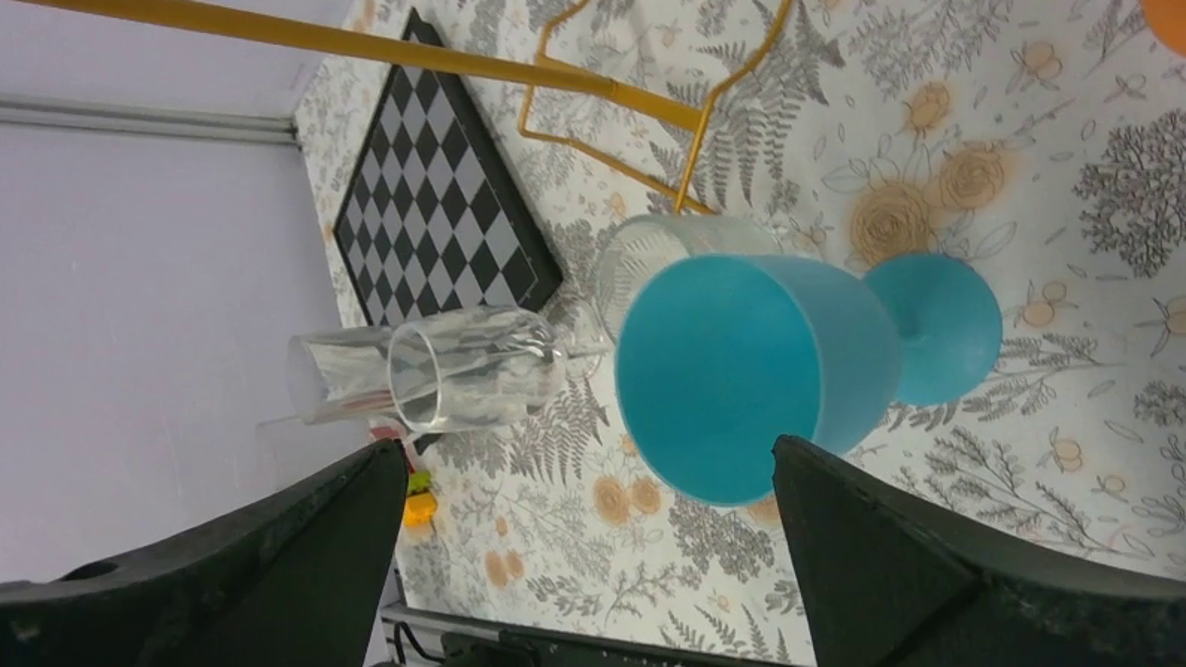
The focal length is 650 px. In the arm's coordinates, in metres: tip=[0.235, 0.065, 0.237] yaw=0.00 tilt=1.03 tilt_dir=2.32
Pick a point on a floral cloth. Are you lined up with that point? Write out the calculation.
Floral cloth: at (983, 130)
Where the gripper would land if lowered vertically: (965, 338)
Error right in the image ≈ -0.001 m
Error up in the image ≈ 0.093 m
Image right, in the arm's axes = (cos(yaw), sin(yaw)) = (cos(0.00), sin(0.00)) = (1.000, 0.000)
Image up, in the arm's axes = (-sin(yaw), cos(yaw)) = (0.000, 1.000)
Move = error right · image right + error up · image up = -0.001 · (1.000, 0.000) + 0.093 · (0.000, 1.000) = (-0.001, 0.093) m
Goal = tip + move = (0.235, 0.065) + (-0.001, 0.093) = (0.234, 0.158) m
Distance to move = √((-0.001)² + 0.093²) = 0.093 m
Lined up (within 0.02 m)? 0.093 ≥ 0.02, so no
